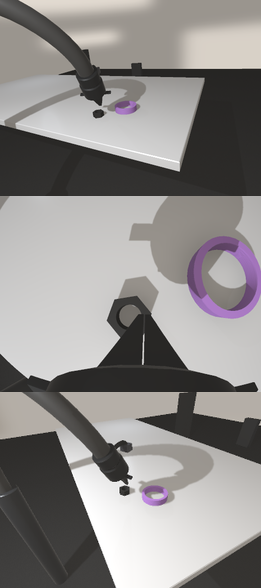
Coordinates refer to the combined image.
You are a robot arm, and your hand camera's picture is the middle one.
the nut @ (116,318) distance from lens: 15 cm
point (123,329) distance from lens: 15 cm
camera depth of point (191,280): 15 cm
